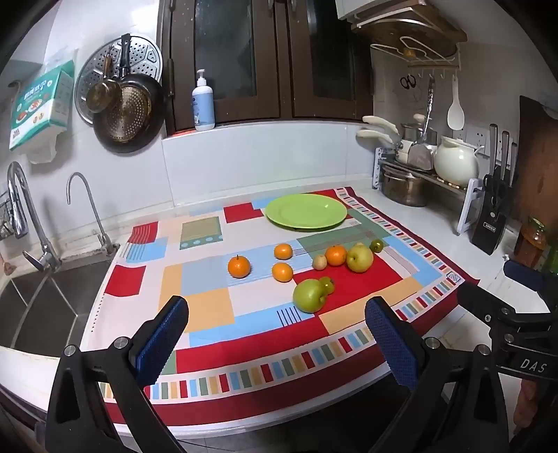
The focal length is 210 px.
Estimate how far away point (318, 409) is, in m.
0.18
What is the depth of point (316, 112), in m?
0.65
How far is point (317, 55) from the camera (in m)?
0.55
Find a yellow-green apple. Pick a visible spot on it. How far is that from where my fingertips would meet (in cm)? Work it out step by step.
Where the fingertips would meet: at (276, 292), depth ≈ 13.1 cm
Yellow-green apple: at (360, 258), depth ≈ 35.0 cm
Forward = object depth − fingertip depth = 35.0 − 13.1 = 21.9 cm
Right of the fingertips ≈ 14.5 cm
Down from the fingertips ≈ 0.3 cm
Distance = √(forward² + right² + down²) = √(21.9² + 14.5² + 0.3²) = 26.3 cm
